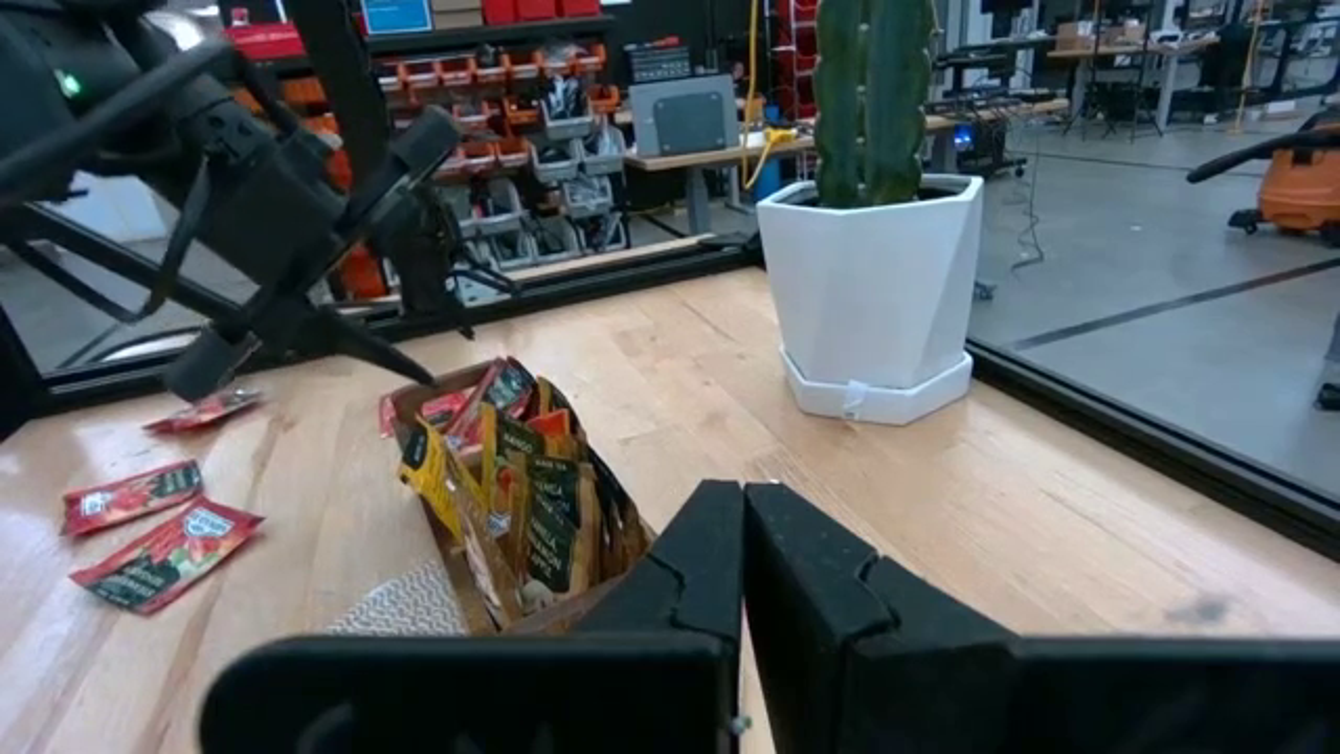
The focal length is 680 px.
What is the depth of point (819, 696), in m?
0.067
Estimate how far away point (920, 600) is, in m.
0.065
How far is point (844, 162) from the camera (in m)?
0.416
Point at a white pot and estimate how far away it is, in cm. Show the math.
Pixel: (872, 269)
Endpoints: (777, 307), (971, 295)
Span in pixels = √((971 - 777)² + (307 - 295)²) = 194 px
True span ≈ 12.3 cm
Depth = focal length · true span / span in pixels = 680 · 12.3 / 194 = 43.1 cm
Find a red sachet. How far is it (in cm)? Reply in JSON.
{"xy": [164, 562], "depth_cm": 38.4}
